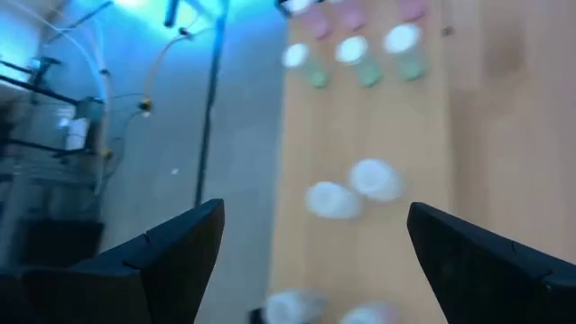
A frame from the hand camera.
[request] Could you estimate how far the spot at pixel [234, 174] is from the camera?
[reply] about 1.71m
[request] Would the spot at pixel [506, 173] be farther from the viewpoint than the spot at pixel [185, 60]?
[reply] no
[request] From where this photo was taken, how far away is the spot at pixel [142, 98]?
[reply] about 2.46m
